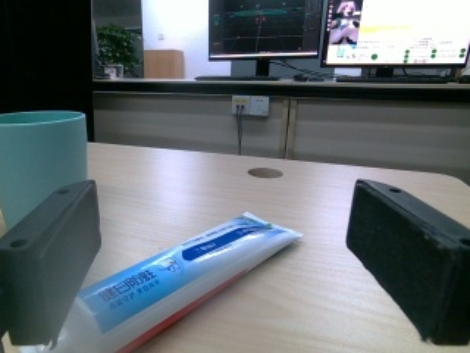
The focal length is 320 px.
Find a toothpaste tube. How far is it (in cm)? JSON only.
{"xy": [128, 306], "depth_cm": 15.1}
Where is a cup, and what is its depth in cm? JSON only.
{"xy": [31, 141], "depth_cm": 23.6}
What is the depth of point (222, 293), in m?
0.206
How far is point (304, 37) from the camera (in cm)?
162.9
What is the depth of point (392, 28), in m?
1.434
